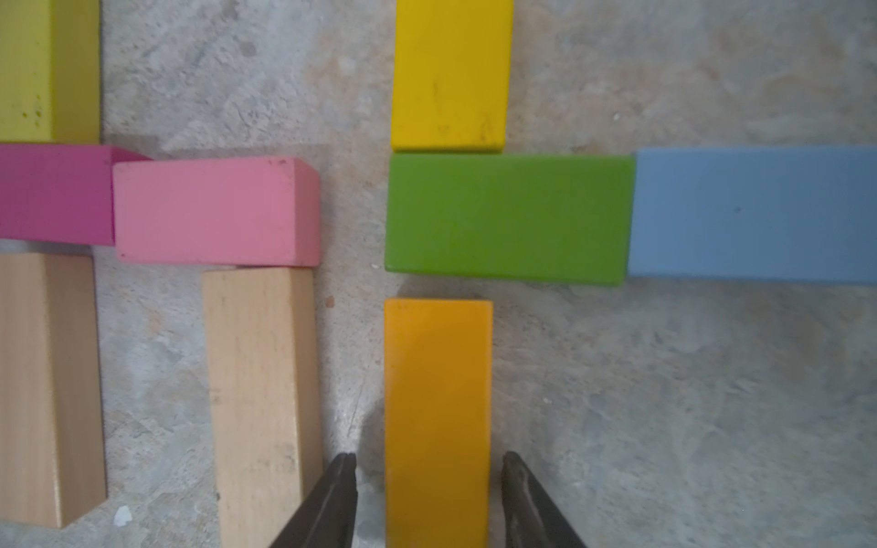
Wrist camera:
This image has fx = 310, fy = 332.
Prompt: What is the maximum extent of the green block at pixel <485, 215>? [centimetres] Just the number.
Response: 6.1

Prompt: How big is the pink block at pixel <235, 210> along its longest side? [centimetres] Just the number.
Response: 6.3

